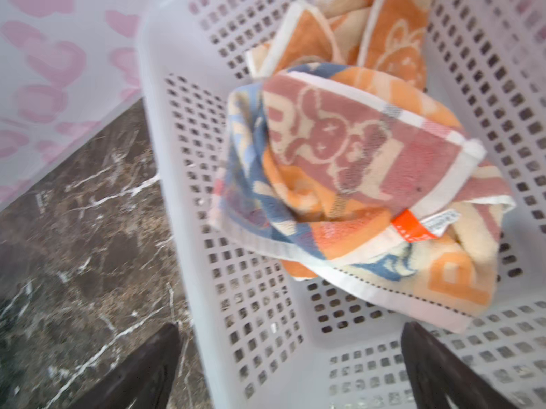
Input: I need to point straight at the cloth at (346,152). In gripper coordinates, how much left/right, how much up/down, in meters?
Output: Right by 0.04 m, up by 0.05 m.
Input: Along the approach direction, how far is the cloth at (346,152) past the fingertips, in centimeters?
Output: 10 cm.
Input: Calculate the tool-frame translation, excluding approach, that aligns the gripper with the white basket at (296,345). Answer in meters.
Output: Right by 0.01 m, down by 0.10 m.
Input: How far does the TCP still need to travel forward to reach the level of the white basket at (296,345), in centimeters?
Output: 6 cm.
